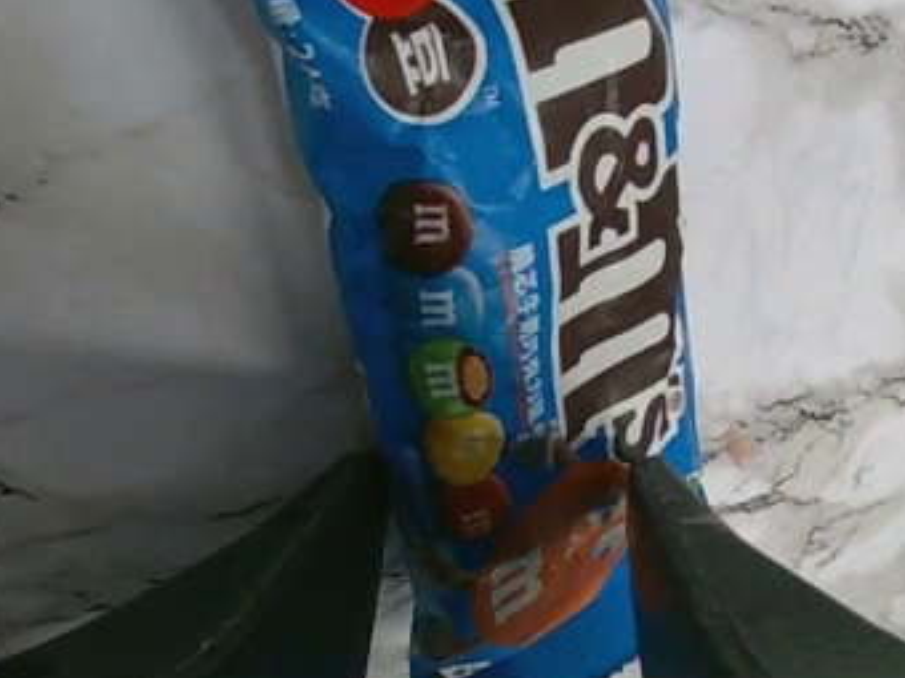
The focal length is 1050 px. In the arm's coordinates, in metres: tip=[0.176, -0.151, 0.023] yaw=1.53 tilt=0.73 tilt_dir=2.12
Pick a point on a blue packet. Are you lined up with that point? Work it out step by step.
Blue packet: pixel (517, 150)
Spot straight below the gripper: (500, 478)
Offset right in the image ~ -0.003 m
Offset up in the image ~ 0.051 m
Image right, in the arm's axes = (cos(yaw), sin(yaw)) = (cos(1.53), sin(1.53)) = (0.041, 0.999)
Image up, in the arm's axes = (-sin(yaw), cos(yaw)) = (-0.999, 0.041)
Move = offset right * image right + offset up * image up = -0.003 * (0.041, 0.999) + 0.051 * (-0.999, 0.041) = (-0.051, -0.001) m
Goal = tip + move = (0.176, -0.151) + (-0.051, -0.001) = (0.125, -0.152) m
Length of the move = sqrt((-0.051)**2 + (-0.001)**2) = 0.051 m
Lined up (within 0.02 m)? 0.051 >= 0.02, so no
